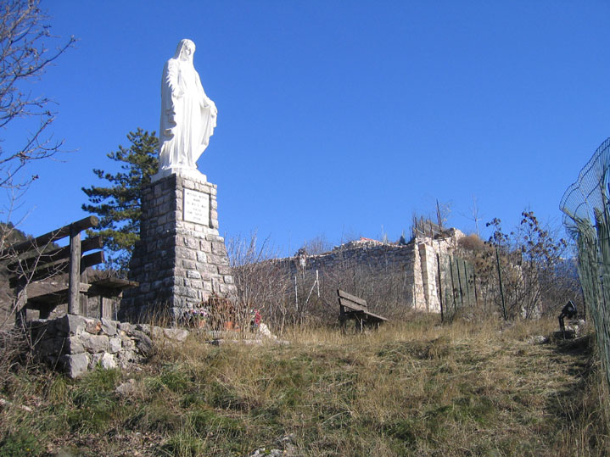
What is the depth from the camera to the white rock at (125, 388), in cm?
646.3
